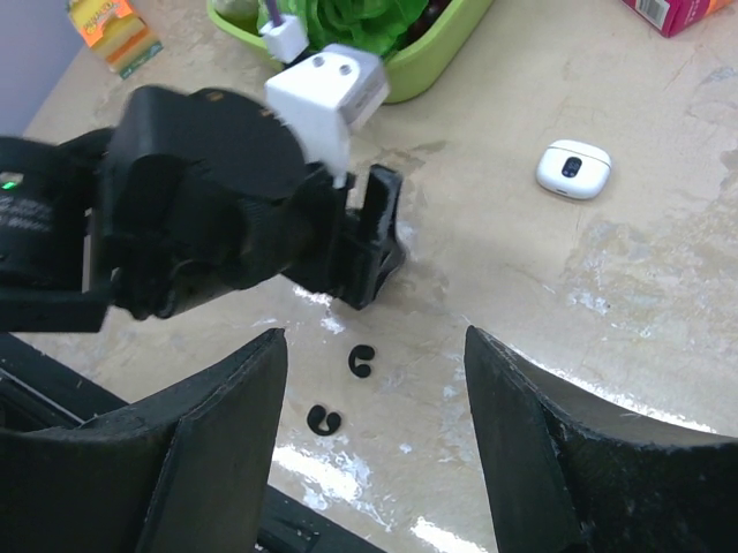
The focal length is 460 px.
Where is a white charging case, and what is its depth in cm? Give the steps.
Location: (574, 169)
Edges: (542, 159), (606, 180)
Size in the image = sqrt((606 - 542)^2 + (180 - 159)^2) = 67 px
Physical size: about 5.3 cm
Distance from the camera = focal length * physical size / size in the image = 460 * 5.3 / 67 = 36.4 cm
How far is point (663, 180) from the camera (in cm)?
35.9
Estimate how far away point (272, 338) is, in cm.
13.2
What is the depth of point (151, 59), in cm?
59.1
